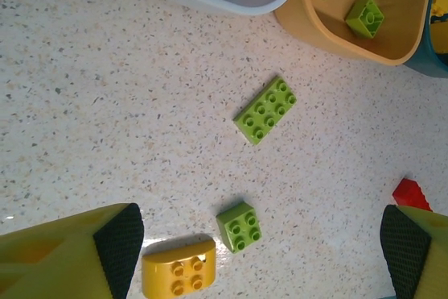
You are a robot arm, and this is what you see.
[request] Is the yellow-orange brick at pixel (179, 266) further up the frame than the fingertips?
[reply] no
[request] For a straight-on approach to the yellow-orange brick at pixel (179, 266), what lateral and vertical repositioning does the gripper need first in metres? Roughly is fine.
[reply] left: 0.06 / down: 0.15
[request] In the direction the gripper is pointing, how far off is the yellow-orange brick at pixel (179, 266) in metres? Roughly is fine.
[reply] 0.09
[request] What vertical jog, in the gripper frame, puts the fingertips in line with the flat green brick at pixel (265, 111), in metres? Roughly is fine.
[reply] down: 0.06
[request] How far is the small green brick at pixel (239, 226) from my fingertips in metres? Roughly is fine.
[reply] 0.19
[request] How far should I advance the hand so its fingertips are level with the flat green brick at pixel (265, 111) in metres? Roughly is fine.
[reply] 0.19
